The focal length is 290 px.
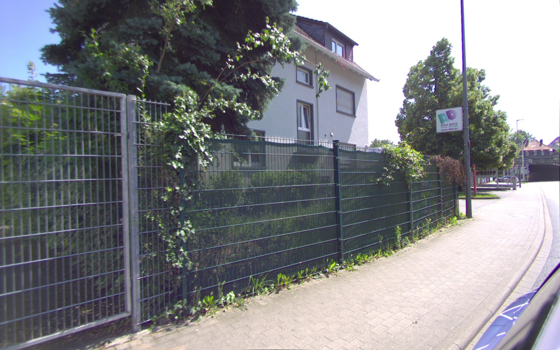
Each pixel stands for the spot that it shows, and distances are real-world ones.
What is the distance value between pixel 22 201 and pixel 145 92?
346 cm

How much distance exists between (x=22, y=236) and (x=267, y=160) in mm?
6273

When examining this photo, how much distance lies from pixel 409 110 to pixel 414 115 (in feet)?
1.81

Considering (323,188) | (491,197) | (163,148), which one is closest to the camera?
(163,148)

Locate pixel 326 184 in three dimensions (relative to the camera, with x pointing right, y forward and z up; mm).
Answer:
(750, 4317, -189)

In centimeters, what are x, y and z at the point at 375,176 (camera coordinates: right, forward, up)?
(179, 522, -7)

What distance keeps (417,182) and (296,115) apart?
24.5 ft

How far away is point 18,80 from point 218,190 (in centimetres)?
187

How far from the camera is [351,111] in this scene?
17.1 metres

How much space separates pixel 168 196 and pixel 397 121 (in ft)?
86.9

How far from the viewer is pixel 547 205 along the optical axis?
47.1 feet

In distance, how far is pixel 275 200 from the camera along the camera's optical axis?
12.1 ft

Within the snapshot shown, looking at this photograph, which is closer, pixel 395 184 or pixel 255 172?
pixel 255 172

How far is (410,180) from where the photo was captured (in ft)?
19.4

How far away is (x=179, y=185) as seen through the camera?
293cm

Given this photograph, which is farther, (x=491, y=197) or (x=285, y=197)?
(x=491, y=197)

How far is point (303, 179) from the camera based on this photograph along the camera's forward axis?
402 centimetres

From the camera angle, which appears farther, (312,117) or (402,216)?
(312,117)

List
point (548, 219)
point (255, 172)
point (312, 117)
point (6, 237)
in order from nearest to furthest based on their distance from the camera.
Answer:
point (255, 172) → point (6, 237) → point (548, 219) → point (312, 117)

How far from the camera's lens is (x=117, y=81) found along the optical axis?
332cm

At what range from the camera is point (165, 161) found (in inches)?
113

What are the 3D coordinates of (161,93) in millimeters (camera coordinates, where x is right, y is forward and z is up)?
(-1323, 3327, 865)

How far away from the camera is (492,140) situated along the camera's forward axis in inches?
850
